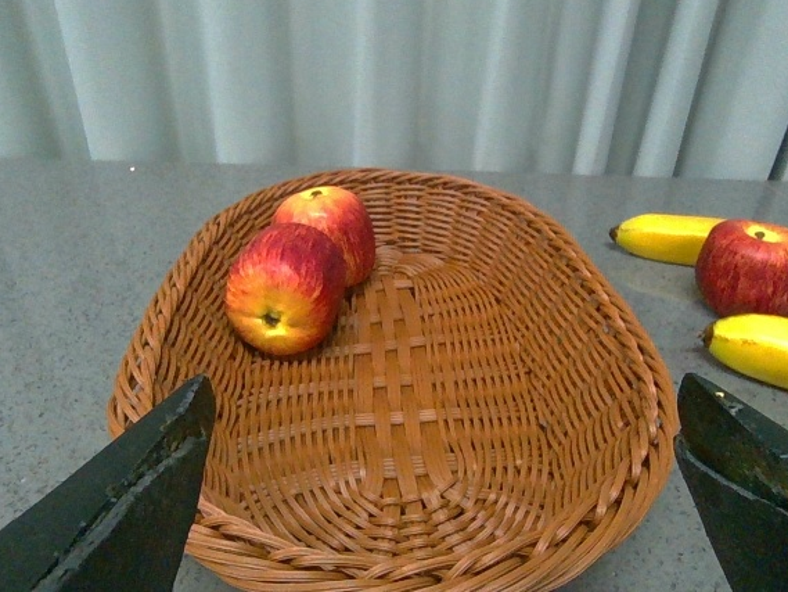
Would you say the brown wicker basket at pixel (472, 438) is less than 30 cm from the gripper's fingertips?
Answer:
yes
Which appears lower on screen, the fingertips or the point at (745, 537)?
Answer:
the point at (745, 537)
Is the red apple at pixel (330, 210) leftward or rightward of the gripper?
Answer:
left
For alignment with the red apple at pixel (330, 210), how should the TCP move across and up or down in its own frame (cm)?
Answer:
left 4.5 cm, then down 7.4 cm
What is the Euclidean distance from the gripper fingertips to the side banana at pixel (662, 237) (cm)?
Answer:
41.9 cm
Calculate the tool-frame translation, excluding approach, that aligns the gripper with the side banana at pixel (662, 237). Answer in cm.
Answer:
right 22.0 cm, then down 13.7 cm
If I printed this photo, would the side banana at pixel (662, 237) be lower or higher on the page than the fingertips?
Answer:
higher
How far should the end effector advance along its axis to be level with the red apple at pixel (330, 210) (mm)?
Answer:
244 mm
